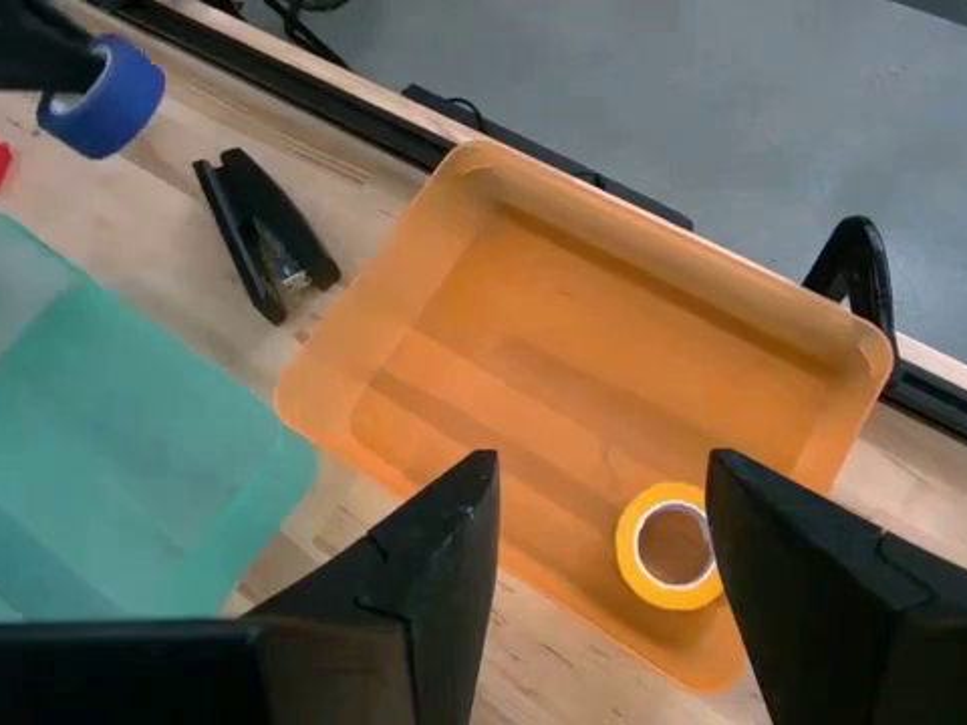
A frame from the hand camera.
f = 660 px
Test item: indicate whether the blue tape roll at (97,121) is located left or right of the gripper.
Hmm, left.
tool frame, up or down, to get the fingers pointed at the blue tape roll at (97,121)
For pointing at the blue tape roll at (97,121), the required vertical shift in the gripper's own frame is up.
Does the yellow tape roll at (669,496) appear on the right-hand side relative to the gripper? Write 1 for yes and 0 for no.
1
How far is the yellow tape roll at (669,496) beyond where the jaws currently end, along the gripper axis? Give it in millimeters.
Around 190 mm to go.
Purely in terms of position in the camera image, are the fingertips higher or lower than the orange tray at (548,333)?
In the camera image, the fingertips appear lower than the orange tray at (548,333).
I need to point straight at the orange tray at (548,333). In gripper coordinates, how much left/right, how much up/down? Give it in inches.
The alignment correction needed for the orange tray at (548,333) in the gripper frame is 0.4 in to the left and 2.6 in down.
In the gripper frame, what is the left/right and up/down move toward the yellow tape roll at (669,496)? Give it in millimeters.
To center the yellow tape roll at (669,496) on the tool axis, the gripper moves 50 mm to the right and 123 mm down.
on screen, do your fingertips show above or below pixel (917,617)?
The fingertips appear above pixel (917,617) in the photo.
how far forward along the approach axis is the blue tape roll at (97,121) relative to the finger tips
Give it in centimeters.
Approx. 24.7 cm.
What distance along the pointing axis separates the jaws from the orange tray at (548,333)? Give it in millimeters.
278 mm more.
